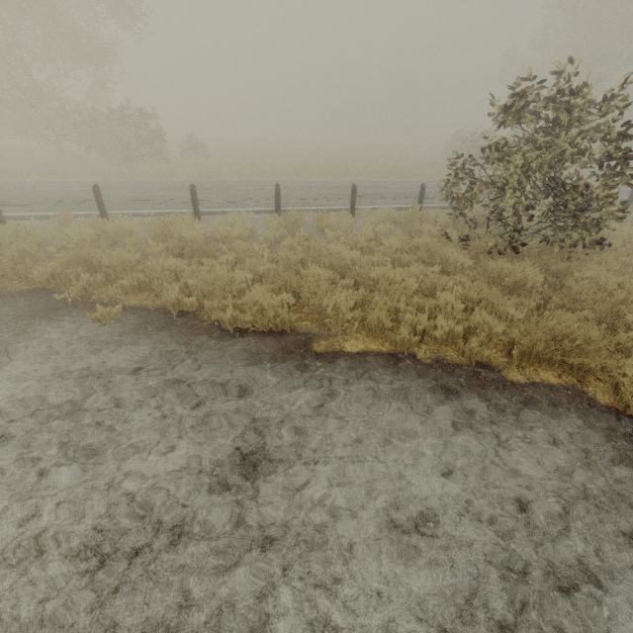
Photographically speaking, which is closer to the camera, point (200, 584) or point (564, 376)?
point (200, 584)

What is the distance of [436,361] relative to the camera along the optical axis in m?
4.54

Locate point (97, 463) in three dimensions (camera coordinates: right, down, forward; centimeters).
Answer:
(-218, 146, 316)

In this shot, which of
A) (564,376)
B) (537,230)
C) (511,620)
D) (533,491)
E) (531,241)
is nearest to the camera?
(511,620)

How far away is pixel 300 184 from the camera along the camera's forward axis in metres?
15.2

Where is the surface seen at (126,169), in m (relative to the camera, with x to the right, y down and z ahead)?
(-11.19, -8.63, 18.59)

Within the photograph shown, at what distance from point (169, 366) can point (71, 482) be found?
1.66 meters

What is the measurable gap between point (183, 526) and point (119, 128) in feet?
74.2

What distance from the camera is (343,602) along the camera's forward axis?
2307 millimetres

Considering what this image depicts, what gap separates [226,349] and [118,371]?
1417 millimetres

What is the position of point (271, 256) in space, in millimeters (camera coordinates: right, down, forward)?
(-1060, -1409, 7453)

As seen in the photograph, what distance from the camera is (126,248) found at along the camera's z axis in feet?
21.3

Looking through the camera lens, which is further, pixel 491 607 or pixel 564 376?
pixel 564 376

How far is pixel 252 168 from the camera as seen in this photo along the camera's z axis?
65.9ft

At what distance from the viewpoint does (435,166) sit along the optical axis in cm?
2300

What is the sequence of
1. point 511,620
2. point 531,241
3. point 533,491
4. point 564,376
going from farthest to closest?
point 531,241, point 564,376, point 533,491, point 511,620

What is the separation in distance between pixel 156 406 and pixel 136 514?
4.09ft

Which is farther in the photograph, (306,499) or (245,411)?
(245,411)

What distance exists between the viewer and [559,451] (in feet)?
11.1

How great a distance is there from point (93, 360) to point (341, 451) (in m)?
3.65

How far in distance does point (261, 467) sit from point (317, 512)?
701 mm

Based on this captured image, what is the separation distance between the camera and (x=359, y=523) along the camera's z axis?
2736 millimetres

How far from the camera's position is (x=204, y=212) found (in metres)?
10.5
